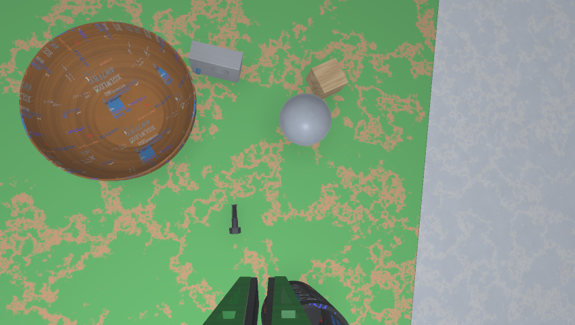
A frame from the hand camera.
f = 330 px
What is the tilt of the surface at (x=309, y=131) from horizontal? 38 deg
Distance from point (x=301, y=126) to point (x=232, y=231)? 16 cm
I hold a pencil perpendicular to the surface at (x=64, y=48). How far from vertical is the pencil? 81 deg
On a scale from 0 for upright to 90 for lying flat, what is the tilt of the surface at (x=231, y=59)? 90 deg
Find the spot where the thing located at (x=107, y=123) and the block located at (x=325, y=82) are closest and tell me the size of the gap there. 15 cm
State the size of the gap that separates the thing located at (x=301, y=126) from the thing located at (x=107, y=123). 10 cm
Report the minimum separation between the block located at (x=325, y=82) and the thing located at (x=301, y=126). 1 cm
